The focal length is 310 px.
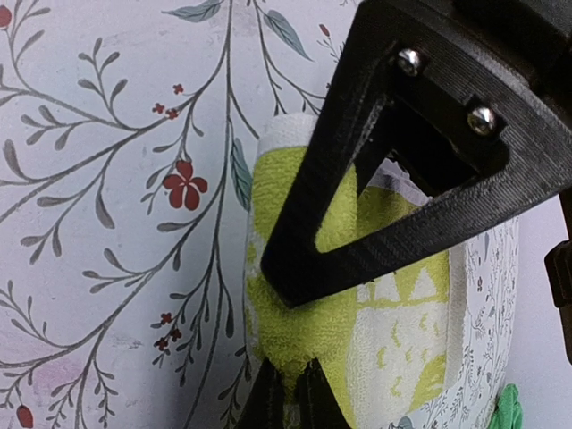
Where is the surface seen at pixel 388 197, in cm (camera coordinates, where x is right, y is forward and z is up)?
(5.2, 15.0, 0.7)

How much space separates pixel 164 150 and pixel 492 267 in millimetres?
346

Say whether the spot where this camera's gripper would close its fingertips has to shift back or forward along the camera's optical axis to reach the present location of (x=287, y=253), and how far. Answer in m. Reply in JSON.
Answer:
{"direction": "back", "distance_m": 0.019}

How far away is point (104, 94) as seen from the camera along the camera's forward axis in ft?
0.258

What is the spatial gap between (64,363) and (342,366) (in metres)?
0.088

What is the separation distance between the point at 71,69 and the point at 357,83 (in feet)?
0.279

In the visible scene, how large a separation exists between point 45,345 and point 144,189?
0.186 ft

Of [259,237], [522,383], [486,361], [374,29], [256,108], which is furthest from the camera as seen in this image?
[522,383]

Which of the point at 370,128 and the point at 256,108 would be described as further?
the point at 256,108

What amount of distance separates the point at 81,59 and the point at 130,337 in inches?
3.48

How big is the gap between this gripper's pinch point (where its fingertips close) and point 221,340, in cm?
2.6

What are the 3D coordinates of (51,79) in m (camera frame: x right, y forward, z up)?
(-0.072, 0.068, 0.040)

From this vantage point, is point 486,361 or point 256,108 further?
point 486,361

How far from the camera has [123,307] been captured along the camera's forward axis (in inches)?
3.08

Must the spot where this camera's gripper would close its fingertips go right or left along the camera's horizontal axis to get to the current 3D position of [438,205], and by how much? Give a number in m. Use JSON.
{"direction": "right", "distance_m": 0.030}

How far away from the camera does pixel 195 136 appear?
9.7cm

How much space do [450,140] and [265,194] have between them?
5.4cm

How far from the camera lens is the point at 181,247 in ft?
0.301

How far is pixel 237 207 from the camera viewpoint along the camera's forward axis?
0.344ft

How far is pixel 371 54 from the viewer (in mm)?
61

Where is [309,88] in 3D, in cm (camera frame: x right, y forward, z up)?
(1.0, 13.2, 5.6)

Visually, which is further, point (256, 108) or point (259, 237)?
point (256, 108)

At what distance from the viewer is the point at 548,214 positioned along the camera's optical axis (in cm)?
38.1

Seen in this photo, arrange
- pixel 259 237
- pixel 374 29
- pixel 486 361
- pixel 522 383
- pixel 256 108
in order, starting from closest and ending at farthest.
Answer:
pixel 374 29 < pixel 259 237 < pixel 256 108 < pixel 486 361 < pixel 522 383

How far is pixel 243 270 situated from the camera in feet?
0.341

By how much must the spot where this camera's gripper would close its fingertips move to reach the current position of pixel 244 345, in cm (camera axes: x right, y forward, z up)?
(-1.7, 0.8, 0.5)

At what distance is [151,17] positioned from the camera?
88 millimetres
